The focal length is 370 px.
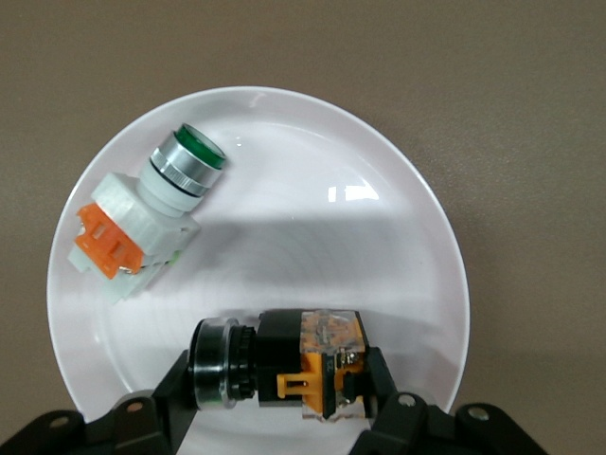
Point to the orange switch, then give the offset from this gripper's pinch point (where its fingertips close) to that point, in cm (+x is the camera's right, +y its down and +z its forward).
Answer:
(285,364), offset (0.4, -1.1, -3.1)

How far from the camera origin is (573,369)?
0.150 metres

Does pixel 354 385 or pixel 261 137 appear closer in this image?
pixel 354 385

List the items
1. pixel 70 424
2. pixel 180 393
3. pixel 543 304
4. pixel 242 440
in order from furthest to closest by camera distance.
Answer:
pixel 242 440, pixel 543 304, pixel 180 393, pixel 70 424

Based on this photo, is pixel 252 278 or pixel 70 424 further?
pixel 252 278

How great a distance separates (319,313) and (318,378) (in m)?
0.033

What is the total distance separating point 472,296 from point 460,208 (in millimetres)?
38

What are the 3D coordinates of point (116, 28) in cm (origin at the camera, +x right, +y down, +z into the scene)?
(-9.3, -9.9, 18.0)

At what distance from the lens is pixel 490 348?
0.510 ft

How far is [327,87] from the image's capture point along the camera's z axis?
0.534 feet

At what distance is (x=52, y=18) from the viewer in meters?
0.185

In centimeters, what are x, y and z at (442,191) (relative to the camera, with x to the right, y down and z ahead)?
(5.9, -1.6, 15.6)

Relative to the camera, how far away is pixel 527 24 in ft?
0.484

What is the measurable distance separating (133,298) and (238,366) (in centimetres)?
7.9

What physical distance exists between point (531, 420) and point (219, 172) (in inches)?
6.71

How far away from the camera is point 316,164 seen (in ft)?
0.527

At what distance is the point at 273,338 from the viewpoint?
0.455 ft

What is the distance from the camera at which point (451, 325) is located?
146 mm
